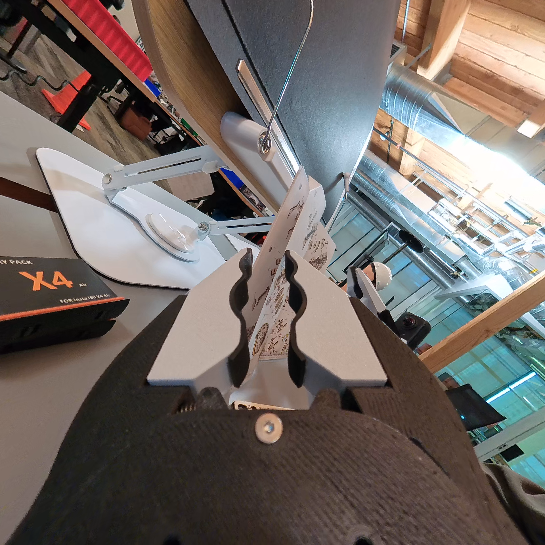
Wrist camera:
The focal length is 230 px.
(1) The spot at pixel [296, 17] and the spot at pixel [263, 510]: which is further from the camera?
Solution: spot at pixel [296, 17]
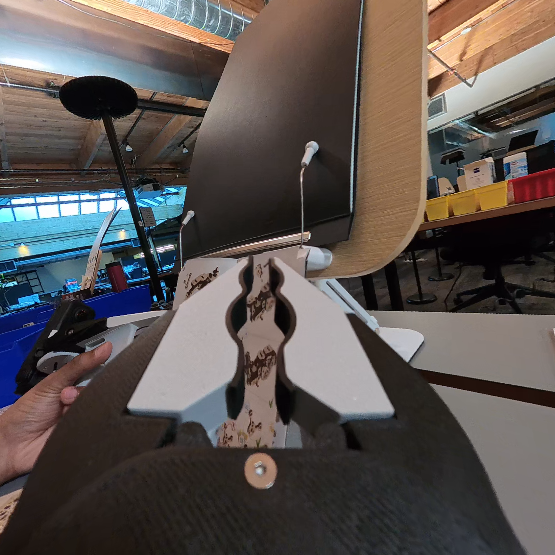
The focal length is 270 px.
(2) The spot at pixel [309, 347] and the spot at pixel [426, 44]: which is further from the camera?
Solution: spot at pixel [426, 44]
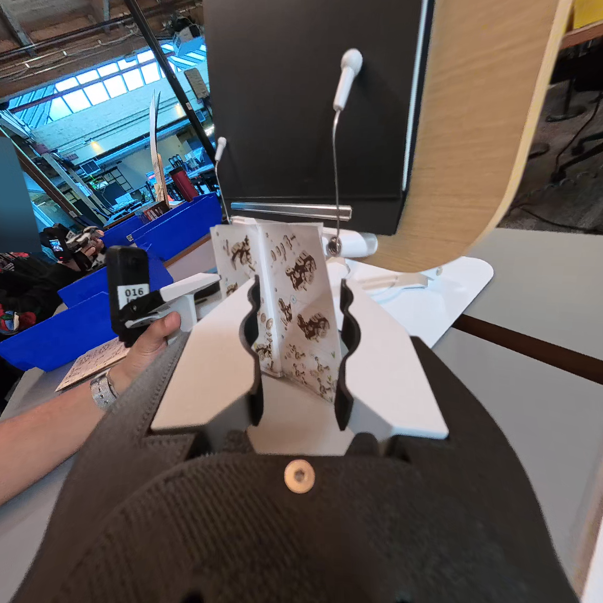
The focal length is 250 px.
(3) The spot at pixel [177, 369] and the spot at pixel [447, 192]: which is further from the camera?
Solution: spot at pixel [447, 192]
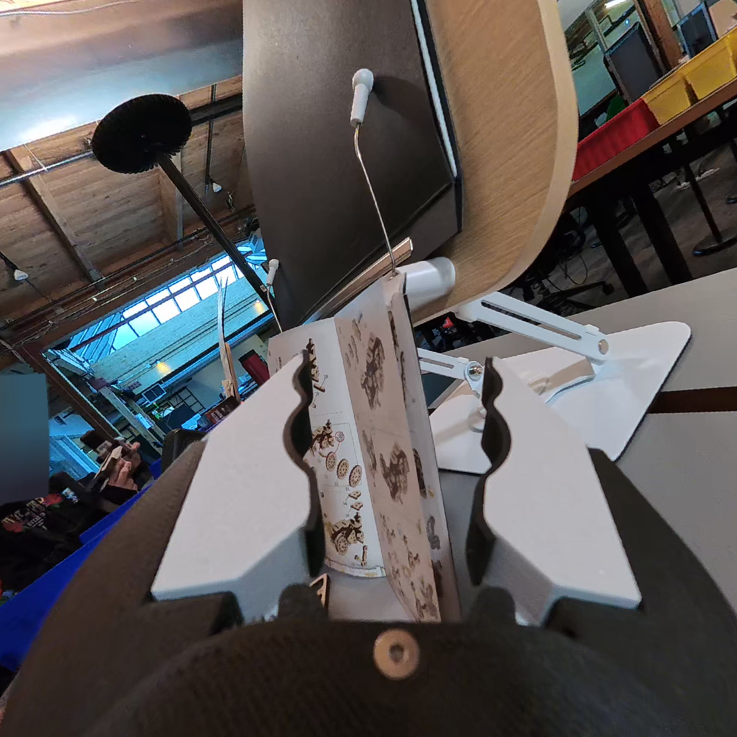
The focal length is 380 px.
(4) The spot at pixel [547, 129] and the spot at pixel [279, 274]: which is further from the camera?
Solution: spot at pixel [279, 274]
